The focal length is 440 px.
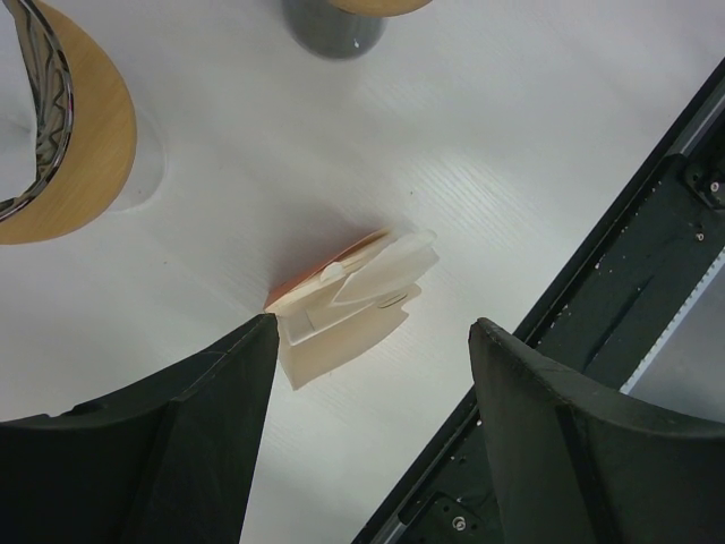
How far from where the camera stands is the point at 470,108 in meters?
0.409

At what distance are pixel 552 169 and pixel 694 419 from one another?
1.336ft

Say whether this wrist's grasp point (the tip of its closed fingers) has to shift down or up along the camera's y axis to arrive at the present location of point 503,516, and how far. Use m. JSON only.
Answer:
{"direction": "down", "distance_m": 0.043}

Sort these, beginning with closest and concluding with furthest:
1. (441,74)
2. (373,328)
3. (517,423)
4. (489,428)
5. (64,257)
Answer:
(517,423)
(489,428)
(373,328)
(64,257)
(441,74)

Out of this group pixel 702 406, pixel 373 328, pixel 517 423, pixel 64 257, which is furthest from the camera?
pixel 702 406

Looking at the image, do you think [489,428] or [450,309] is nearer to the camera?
[489,428]

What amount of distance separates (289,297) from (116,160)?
122 millimetres

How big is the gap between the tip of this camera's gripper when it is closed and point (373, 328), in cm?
15.1

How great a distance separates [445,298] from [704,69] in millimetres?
368

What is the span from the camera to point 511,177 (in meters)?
0.427

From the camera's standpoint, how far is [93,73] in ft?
0.706

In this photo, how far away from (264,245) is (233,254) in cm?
2.7

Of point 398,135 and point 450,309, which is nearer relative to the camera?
point 398,135

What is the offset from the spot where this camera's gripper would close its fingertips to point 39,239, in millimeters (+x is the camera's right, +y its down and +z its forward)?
(-167, -36, 72)

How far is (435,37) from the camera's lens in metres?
0.394

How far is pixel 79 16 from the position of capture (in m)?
0.333

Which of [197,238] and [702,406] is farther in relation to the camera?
[702,406]

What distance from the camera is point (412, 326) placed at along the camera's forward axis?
42.4 centimetres

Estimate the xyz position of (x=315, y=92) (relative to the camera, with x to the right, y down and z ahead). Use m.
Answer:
(-0.045, -0.154, 0.378)

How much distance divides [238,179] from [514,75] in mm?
274

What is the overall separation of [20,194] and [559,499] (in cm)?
19.7

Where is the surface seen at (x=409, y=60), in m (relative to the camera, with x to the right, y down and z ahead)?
(0.037, -0.189, 0.392)

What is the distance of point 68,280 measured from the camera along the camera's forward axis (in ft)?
1.160

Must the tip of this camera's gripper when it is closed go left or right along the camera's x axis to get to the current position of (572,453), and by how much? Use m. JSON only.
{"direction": "right", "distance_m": 0.032}

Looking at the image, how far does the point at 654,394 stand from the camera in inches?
19.35

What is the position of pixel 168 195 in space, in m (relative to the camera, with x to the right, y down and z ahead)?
(-0.165, -0.063, 0.362)

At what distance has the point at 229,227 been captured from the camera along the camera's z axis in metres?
0.376
